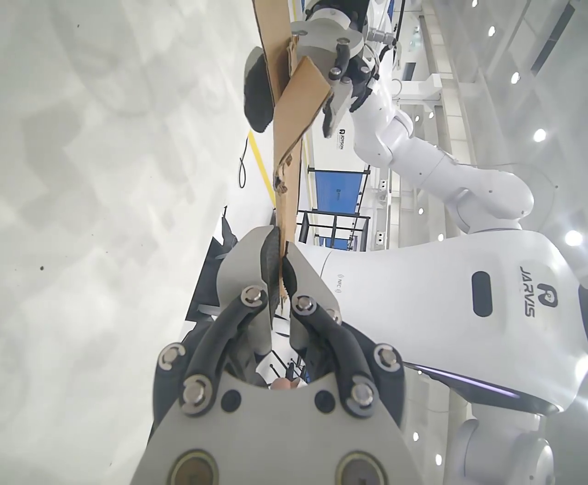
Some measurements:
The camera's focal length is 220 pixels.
Operator: Which lies at a shorter distance from the camera: the spot at pixel [76, 425] or the spot at pixel [469, 82]? Tell me briefly.
Robot: The spot at pixel [76, 425] is closer to the camera.
Operator: Camera-to-spot at pixel [158, 137] range? Measure in inches. Tell me briefly.
Robot: 9.9 inches or so.
Operator: The spot at pixel [139, 355] to the spot at pixel [76, 425], how far? Measure in inches. Tell me briefly.
Robot: About 3.4 inches apart.
Operator: How far away does the spot at pixel [110, 110] sit from the point where this was shot? Measure in inches. Tell me briefly.
Robot: Roughly 7.5 inches from the viewpoint.
Operator: Give me the range from the camera to the spot at pixel [323, 53]. Measure in inches. Tell me briefly.
Robot: It's roughly 6.8 inches from the lens.
